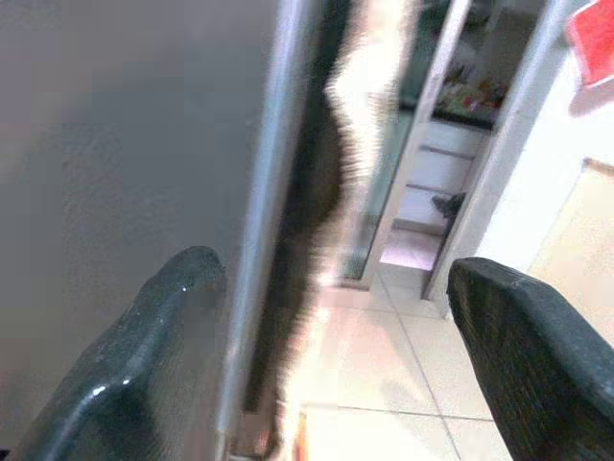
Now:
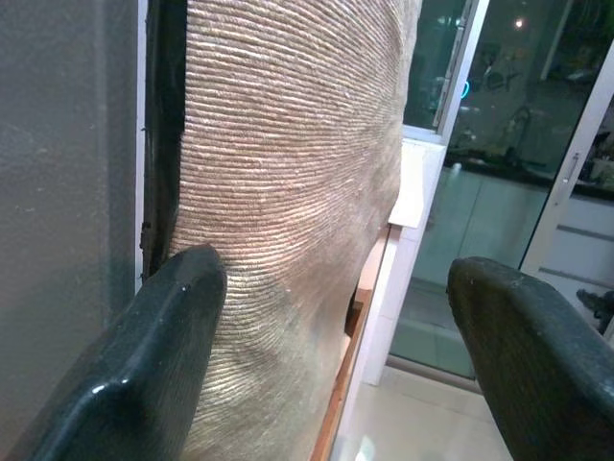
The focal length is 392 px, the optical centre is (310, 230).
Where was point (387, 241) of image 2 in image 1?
hidden
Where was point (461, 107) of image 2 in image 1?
hidden
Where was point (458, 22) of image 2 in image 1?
out of view
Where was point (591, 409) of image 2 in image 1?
on the gripper
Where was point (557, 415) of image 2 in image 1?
on the gripper
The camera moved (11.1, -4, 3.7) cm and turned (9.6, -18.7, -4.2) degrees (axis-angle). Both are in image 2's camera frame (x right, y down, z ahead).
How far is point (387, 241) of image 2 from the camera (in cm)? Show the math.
In image 1: hidden, so can't triangulate
Depth ≈ 71.8 cm
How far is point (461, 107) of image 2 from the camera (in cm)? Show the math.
In image 1: hidden, so can't triangulate
Depth ≈ 108.9 cm
